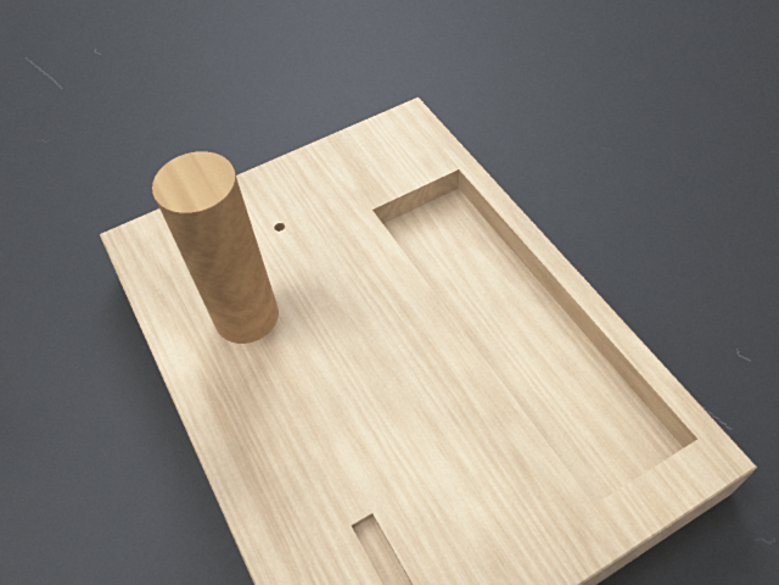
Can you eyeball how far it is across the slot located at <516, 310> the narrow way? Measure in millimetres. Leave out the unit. 38
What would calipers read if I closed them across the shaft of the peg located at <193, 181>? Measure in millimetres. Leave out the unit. 22
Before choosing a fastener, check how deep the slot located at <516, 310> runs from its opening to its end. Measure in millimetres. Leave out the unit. 11
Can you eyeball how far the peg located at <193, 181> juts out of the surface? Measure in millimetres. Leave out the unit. 65
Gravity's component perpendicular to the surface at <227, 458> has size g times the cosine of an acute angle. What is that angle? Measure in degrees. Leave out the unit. 0
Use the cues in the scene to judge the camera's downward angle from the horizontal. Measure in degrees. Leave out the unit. 55
